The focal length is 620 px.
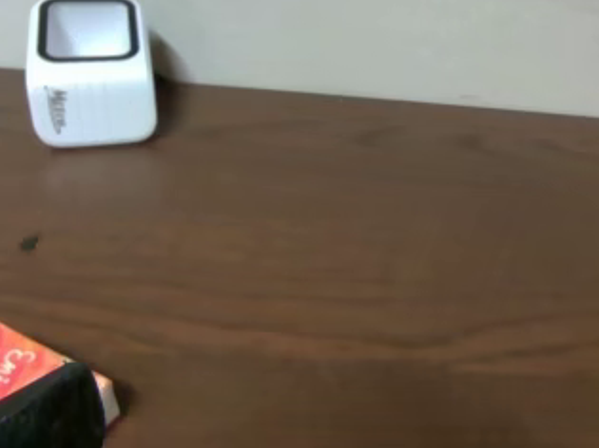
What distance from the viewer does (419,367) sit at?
0.314 meters

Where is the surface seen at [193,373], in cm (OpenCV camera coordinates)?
(-4.9, 7.2, 31.5)

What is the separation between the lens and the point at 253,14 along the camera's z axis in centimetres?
56.6

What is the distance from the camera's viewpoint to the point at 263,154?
49.8cm

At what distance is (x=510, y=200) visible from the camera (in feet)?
1.465

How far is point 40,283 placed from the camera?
0.372 metres

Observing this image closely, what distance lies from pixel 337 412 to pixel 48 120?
0.320 m

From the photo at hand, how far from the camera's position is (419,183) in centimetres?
46.4

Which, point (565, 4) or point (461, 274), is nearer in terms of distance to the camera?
point (461, 274)

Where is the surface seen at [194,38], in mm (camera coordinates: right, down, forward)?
(-95, -174, 588)

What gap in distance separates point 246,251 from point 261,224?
0.103ft

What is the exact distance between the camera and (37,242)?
1.327 feet

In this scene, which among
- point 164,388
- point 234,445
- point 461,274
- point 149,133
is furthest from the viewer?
point 149,133

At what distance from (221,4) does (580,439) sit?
0.462 metres

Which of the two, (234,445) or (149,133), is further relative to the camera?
(149,133)

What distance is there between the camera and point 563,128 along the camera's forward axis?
0.549 m

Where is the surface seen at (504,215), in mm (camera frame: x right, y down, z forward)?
(148, -6, 429)

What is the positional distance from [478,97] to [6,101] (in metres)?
0.423

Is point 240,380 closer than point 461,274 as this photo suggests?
Yes

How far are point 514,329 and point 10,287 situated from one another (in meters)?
0.279

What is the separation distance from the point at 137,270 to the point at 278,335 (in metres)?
0.099

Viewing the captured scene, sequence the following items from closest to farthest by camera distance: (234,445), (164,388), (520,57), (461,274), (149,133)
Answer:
(234,445), (164,388), (461,274), (149,133), (520,57)

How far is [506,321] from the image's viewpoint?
34.0cm
